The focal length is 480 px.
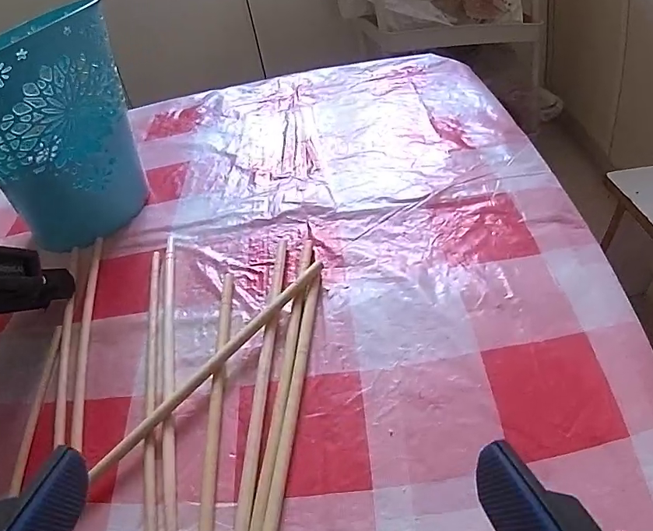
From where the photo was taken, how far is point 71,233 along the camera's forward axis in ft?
0.987

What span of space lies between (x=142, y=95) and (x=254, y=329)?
3.741 ft

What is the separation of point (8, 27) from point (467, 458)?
54.24 inches

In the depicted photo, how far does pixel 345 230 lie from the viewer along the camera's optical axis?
0.281 meters

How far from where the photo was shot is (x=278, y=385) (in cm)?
20.8

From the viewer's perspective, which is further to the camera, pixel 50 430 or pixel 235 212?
pixel 235 212

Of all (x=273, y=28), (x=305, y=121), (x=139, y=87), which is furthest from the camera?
(x=139, y=87)

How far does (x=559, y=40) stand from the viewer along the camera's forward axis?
97.9 centimetres

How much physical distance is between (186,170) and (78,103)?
0.123m

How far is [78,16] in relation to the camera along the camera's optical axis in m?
0.226

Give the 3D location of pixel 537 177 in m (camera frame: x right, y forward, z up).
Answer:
(0.141, 0.295, 0.061)

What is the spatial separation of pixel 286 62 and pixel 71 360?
105.1 cm

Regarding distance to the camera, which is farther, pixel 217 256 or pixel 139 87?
pixel 139 87

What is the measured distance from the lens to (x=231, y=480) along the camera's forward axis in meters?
0.175

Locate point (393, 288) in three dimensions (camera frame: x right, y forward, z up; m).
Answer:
(0.034, 0.242, -0.011)

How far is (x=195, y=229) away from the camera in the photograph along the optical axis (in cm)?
30.5

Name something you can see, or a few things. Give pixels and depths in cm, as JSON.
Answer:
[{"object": "teal cut-out basket", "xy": [54, 131], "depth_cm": 24.9}, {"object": "red-and-white checked tablecloth", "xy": [514, 388], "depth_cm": 18.8}]

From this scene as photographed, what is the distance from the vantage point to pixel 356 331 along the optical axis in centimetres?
22.4
